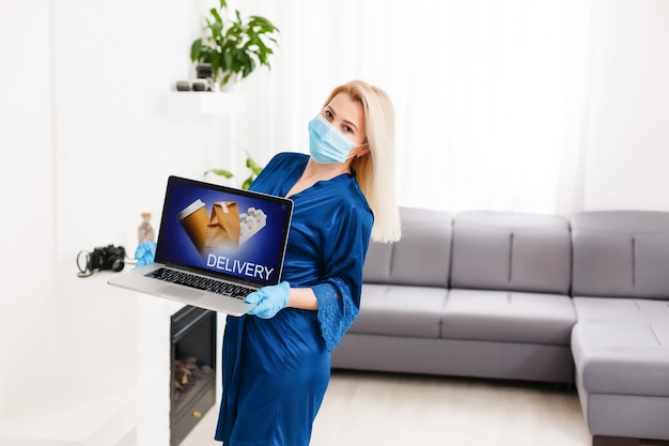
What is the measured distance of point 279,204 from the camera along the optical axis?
215cm

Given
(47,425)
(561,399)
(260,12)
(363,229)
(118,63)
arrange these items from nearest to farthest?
(363,229)
(47,425)
(118,63)
(561,399)
(260,12)

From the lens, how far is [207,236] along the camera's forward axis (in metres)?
2.30

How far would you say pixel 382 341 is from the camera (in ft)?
14.7

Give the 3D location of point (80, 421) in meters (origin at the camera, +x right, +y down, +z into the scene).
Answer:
(-0.82, 0.64, 2.94)

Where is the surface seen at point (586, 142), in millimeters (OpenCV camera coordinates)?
(1372, -437, 4980)

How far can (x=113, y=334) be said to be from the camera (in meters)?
3.24

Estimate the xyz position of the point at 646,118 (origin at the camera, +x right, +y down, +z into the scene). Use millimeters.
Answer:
(1677, -564, 4918)

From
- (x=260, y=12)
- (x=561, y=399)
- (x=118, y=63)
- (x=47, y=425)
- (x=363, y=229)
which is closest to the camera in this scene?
(x=363, y=229)

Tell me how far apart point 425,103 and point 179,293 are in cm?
313

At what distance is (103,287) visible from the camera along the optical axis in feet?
10.6

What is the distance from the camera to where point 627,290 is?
15.4 feet

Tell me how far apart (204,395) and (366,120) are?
7.31ft

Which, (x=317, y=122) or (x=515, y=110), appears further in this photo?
(x=515, y=110)

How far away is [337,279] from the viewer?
216 cm

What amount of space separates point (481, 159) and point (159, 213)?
193 centimetres

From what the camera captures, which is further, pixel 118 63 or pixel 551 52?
pixel 551 52

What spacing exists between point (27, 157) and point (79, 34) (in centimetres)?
54

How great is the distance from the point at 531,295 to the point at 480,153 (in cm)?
87

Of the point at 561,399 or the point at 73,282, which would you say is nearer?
the point at 73,282

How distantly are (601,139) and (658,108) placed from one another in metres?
0.34

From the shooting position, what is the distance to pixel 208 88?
4230 mm

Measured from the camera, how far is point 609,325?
413 centimetres
